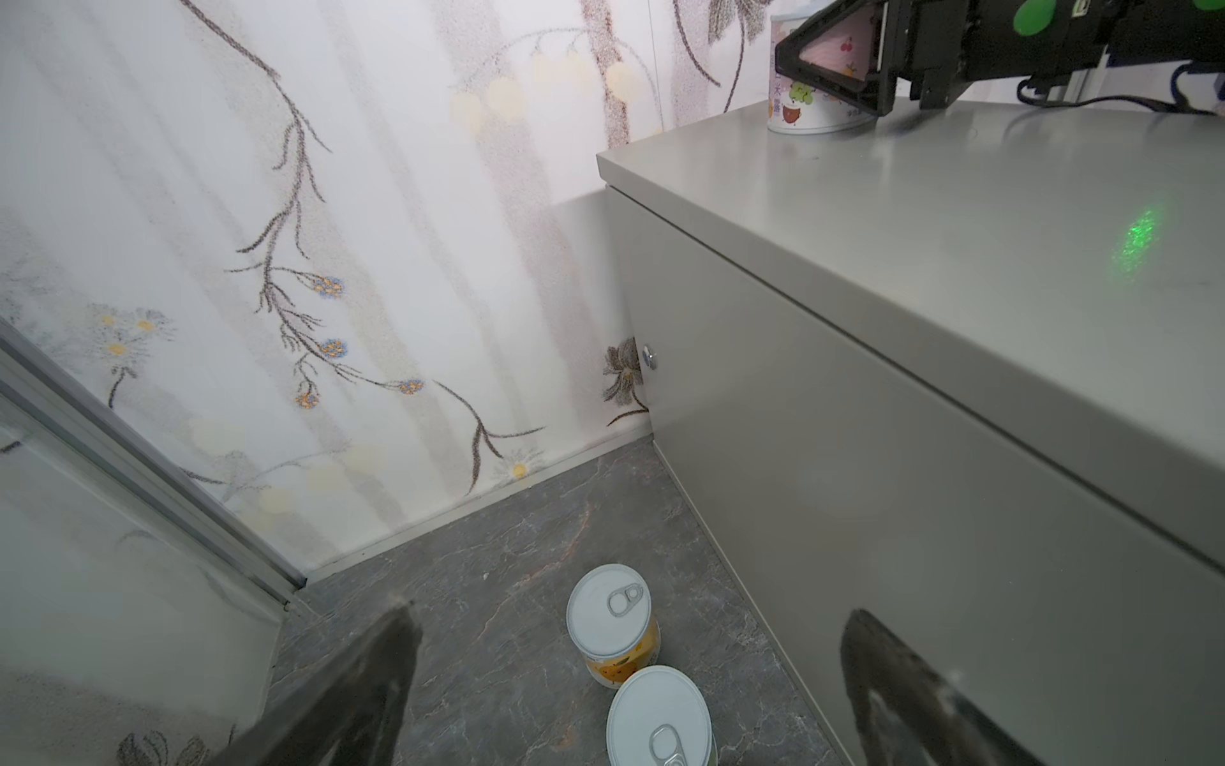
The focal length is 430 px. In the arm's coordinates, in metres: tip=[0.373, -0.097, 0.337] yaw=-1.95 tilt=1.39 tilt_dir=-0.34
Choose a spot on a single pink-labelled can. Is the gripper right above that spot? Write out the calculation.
Single pink-labelled can: pixel (806, 99)
Going straight down, the gripper lands: below the picture
Error right in the picture ≈ 0.130 m
Error up in the picture ≈ 0.280 m
Picture right, in the arm's axes = (cos(yaw), sin(yaw)) = (cos(-1.95), sin(-1.95)) = (-0.370, -0.929)
Picture up, in the arm's axes = (-sin(yaw), cos(yaw)) = (0.929, -0.370)
Move = error right * picture right + error up * picture up = 0.130 * (-0.370, -0.929) + 0.280 * (0.929, -0.370) = (0.212, -0.224) m
Target = tip + move = (0.373, -0.097) + (0.212, -0.224) = (0.585, -0.321) m
Distance to move = sqrt(0.212^2 + (-0.224)^2) = 0.308 m
Lined up (within 0.02 m)? 0.308 >= 0.02, so no
